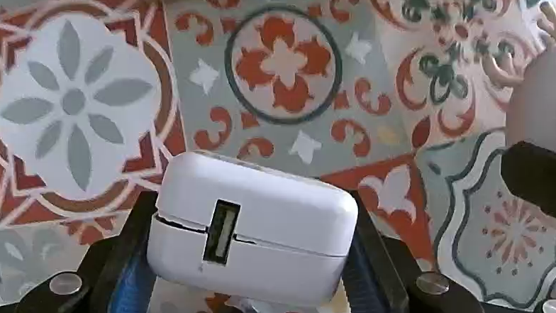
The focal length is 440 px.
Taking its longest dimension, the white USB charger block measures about 4.2 centimeters.
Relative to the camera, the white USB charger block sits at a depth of 8.8 centimeters.
